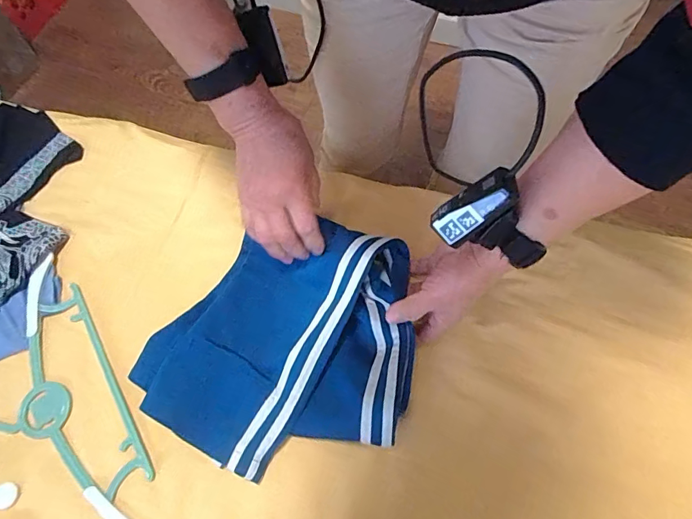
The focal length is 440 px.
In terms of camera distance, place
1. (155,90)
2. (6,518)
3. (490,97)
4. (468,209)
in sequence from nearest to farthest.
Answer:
(468,209) < (6,518) < (490,97) < (155,90)

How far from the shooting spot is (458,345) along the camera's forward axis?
47.6cm

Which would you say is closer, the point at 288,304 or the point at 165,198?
the point at 288,304

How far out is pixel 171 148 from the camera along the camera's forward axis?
0.603 meters

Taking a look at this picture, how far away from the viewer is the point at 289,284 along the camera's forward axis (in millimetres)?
466

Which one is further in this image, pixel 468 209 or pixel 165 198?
pixel 165 198

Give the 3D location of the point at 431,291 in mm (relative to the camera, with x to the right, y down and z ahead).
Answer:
(78, 30, 412)

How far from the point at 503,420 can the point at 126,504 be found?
369mm

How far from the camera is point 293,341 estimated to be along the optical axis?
17.25 inches

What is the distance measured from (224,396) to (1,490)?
0.232 m

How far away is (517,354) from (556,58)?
310 millimetres

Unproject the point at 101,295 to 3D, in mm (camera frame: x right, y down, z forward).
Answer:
(-283, 42, 497)

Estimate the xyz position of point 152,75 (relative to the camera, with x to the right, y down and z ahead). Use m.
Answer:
(-0.594, -0.565, 1.315)

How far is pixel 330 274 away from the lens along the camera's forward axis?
45.5 centimetres

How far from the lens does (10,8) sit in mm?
1286

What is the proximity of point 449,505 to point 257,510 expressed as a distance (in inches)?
6.91

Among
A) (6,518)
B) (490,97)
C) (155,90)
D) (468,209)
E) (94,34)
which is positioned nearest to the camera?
(468,209)

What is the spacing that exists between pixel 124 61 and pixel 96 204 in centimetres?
120.3

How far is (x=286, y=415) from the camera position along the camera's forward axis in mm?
413

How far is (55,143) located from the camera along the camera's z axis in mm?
613

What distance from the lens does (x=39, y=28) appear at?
1391 mm

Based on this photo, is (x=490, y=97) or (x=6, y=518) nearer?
(x=6, y=518)

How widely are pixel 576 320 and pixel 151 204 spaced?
527 millimetres
